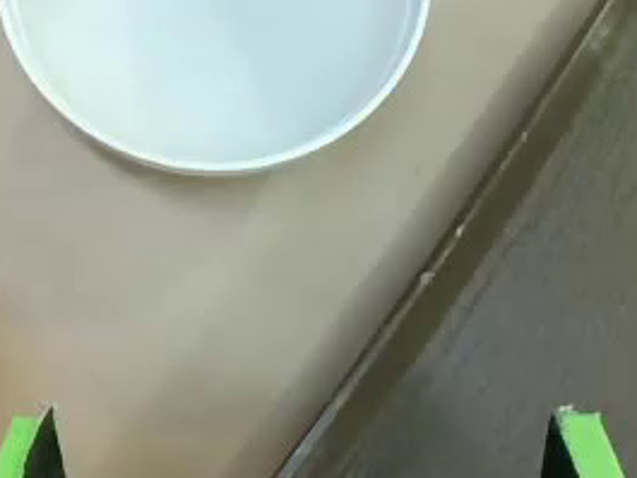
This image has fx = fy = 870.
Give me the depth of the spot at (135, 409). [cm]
24.4
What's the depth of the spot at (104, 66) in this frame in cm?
25.0
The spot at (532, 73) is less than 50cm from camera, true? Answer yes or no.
Yes.
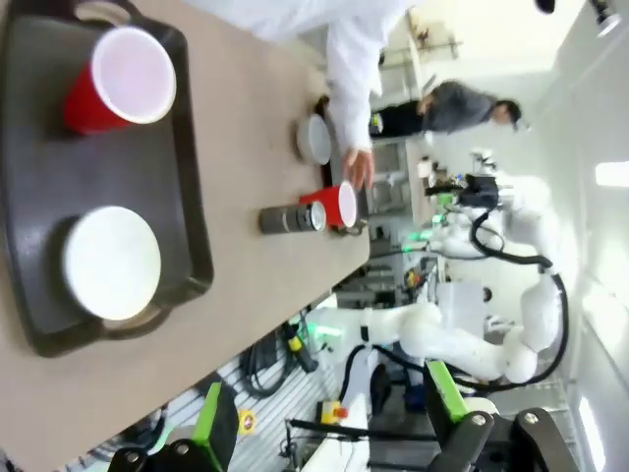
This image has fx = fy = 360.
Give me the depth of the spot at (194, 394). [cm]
72.7
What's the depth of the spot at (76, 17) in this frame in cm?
30.7
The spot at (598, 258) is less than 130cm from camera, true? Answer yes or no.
No.
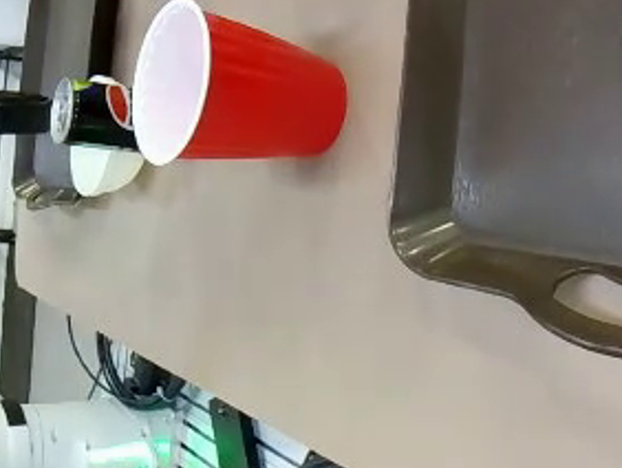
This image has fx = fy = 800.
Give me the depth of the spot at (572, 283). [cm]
33.8
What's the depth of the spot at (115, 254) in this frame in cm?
77.4
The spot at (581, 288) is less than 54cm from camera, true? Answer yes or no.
Yes.
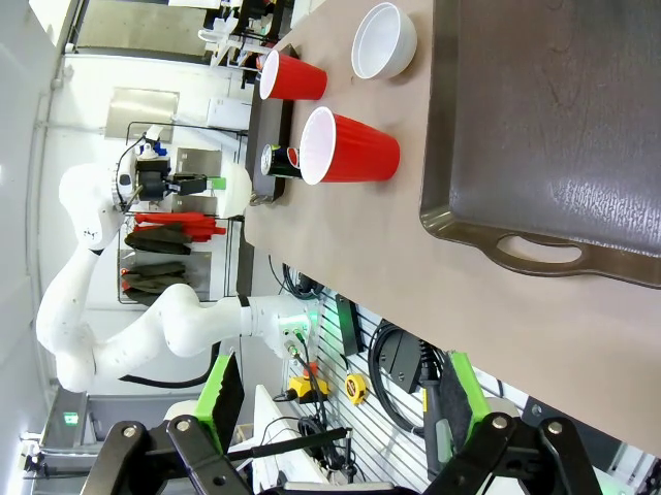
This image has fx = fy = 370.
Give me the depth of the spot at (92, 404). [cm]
374.4
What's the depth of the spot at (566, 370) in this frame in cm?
26.2
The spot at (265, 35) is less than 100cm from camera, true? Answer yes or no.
No.
